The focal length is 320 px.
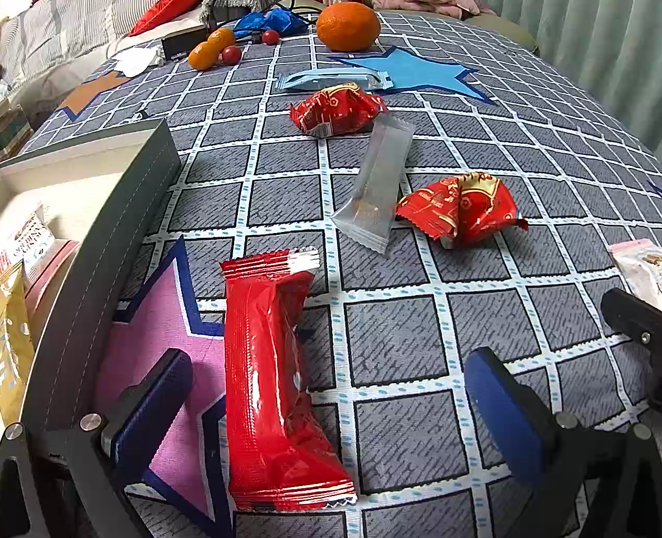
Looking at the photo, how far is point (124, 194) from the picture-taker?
12.4 centimetres

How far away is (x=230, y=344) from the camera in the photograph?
0.10m

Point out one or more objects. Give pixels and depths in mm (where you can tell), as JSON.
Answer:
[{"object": "clear grey plastic sachet", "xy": [377, 186]}, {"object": "bench", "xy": [440, 323], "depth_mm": 121}]

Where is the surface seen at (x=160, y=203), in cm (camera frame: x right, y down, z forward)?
(-9.5, -3.6, 16.0)

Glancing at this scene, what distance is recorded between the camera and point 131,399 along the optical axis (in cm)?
7.1

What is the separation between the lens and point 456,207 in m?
0.12

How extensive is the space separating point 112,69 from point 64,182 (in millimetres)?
332

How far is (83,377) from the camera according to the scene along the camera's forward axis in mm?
94

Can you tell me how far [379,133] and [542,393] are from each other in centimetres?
15.4

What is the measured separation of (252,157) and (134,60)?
35.4cm

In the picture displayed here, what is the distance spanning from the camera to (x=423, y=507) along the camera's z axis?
0.257 feet

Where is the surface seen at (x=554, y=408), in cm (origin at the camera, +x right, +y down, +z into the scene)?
(8.7, 5.5, 9.5)

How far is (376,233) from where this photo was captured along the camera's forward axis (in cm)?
14.2

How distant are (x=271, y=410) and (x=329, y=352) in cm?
3.6

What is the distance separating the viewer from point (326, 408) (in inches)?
4.03

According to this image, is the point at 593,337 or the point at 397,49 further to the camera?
the point at 397,49

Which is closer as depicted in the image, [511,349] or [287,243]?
[511,349]

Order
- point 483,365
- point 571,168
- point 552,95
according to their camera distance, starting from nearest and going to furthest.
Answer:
point 483,365 < point 571,168 < point 552,95
